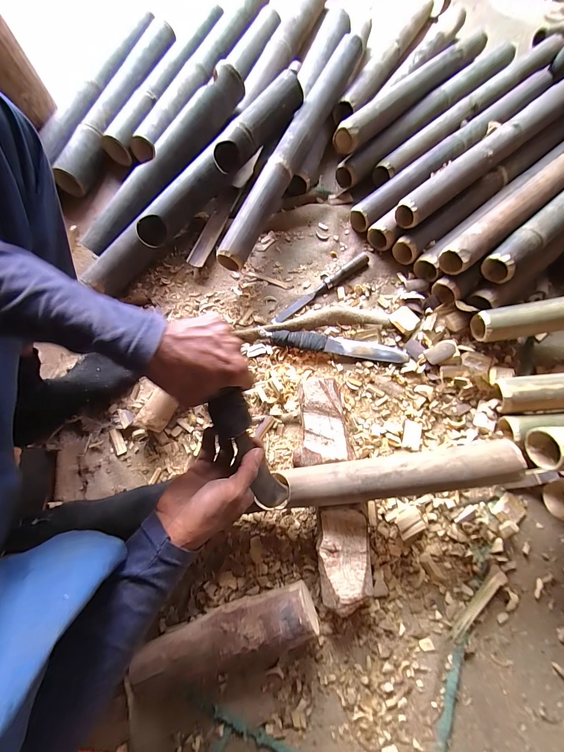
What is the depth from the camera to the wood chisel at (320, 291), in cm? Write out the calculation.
Edges: (273, 323), (369, 256)
Actual span parallel to the image plane ≈ 24.0 cm
Span in the image = √((369 - 273)² + (323 - 256)²) = 117 px
Focal length ≈ 290 px
Depth = focal length × actual span / span in the image = 290 × 24.0 / 117 = 59.5 cm
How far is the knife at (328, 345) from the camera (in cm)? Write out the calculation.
Edges: (265, 334), (409, 358)
Actual span parallel to the image plane ≈ 28.1 cm
Span in the image = √((409 - 265)² + (358 - 334)²) = 146 px
Depth = focal length × actual span / span in the image = 290 × 28.1 / 146 = 55.8 cm
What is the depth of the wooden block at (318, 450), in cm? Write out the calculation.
Edges: (306, 379), (355, 610)
Actual span parallel to the image plane ≈ 37.0 cm
Span in the image = √((355 - 306)² + (610 - 379)²) = 236 px
Depth = focal length × actual span / span in the image = 290 × 37.0 / 236 = 45.5 cm
